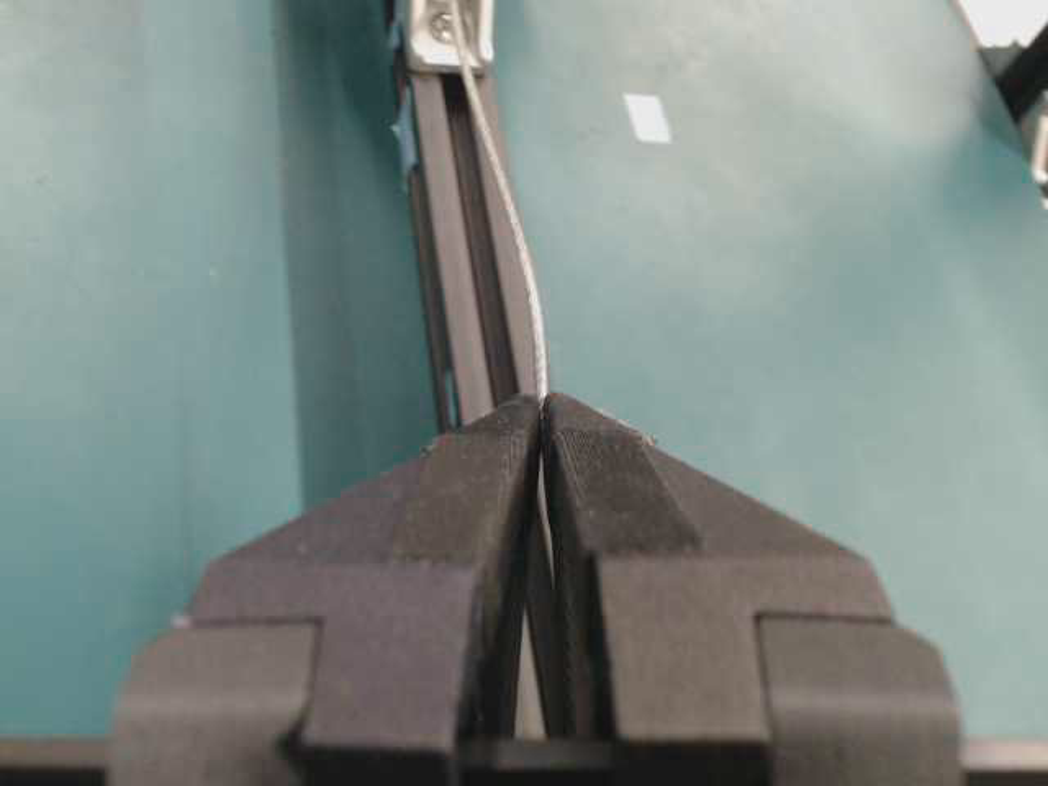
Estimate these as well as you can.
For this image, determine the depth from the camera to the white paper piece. 0.306 m.
